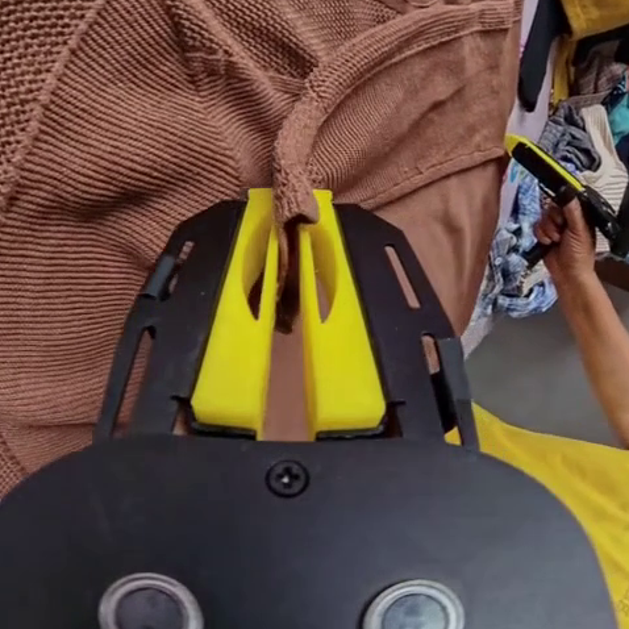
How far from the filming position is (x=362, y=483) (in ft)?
0.188

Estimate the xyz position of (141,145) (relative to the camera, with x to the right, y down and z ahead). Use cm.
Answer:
(-6.9, -6.4, 12.5)

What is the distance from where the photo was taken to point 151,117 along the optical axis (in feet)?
0.411

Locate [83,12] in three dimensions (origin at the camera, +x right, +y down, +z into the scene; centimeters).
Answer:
(-8.6, -10.5, 8.6)

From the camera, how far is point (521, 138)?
0.379 m

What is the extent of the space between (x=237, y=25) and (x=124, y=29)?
56 mm

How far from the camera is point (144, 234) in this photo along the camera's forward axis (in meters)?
0.151

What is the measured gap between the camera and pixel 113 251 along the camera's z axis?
149mm

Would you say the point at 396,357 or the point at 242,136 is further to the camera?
the point at 242,136

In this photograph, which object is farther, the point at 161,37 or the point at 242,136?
the point at 242,136

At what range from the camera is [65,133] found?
0.344 feet

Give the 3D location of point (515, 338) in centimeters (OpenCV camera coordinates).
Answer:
(127.2, 21.8, 223.8)

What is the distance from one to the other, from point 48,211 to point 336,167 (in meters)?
0.150

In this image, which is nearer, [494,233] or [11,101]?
[11,101]

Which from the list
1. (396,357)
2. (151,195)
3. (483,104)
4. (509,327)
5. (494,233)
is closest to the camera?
(396,357)

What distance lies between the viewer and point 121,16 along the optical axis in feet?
0.318

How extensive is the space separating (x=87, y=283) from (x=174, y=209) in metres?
0.052

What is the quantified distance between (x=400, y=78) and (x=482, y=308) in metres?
0.540

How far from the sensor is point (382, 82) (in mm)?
199

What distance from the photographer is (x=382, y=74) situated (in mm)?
195

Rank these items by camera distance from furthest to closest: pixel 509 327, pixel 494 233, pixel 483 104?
pixel 509 327, pixel 494 233, pixel 483 104

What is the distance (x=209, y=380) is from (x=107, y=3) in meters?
0.140

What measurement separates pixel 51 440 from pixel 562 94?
893 millimetres
